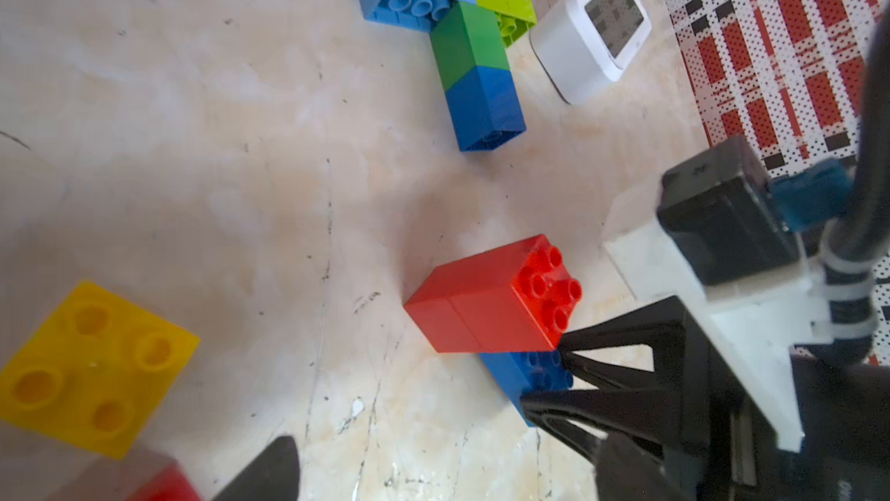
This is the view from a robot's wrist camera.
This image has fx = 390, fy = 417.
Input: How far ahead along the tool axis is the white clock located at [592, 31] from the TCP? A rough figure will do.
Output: 27 cm
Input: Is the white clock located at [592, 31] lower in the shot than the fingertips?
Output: no
